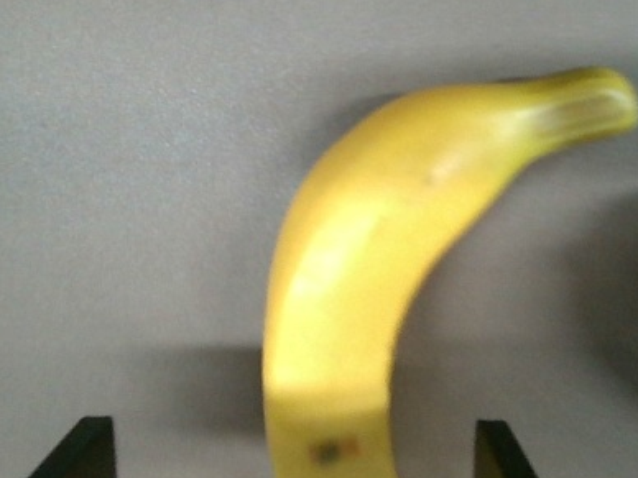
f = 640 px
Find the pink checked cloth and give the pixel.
I can't spot any pink checked cloth.
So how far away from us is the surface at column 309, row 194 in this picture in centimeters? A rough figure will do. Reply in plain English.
15 centimeters.
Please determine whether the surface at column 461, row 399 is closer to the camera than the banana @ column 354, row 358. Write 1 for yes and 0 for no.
0
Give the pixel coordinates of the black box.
No black box in view, so I can't say.
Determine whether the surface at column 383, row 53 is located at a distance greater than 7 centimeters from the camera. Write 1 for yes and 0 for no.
1
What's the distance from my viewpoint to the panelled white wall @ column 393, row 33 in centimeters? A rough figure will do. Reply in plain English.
I can't find the panelled white wall in this picture.
